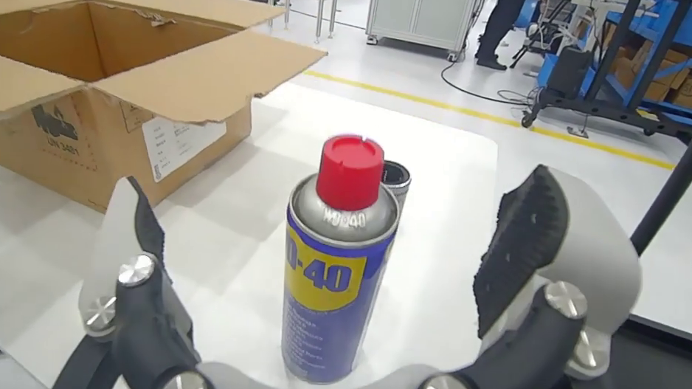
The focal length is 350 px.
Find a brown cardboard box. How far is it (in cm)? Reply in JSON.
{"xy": [75, 92], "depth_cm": 29.7}
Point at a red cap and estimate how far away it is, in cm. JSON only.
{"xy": [351, 163], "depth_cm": 17.2}
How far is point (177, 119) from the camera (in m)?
0.264
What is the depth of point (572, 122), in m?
2.394
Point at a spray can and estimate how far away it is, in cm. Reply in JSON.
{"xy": [341, 212], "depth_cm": 18.3}
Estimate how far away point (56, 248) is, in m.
0.344
